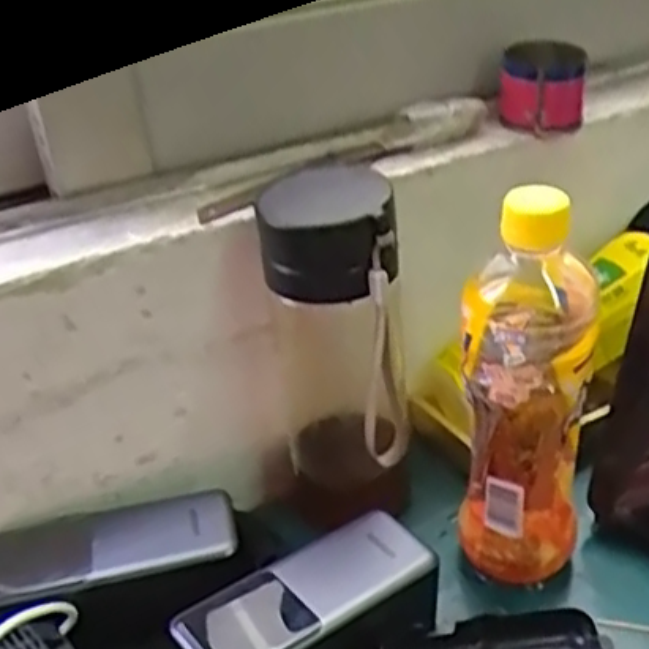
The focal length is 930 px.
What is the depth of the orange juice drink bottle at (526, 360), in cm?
45.9
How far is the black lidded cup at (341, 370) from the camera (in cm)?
50.3
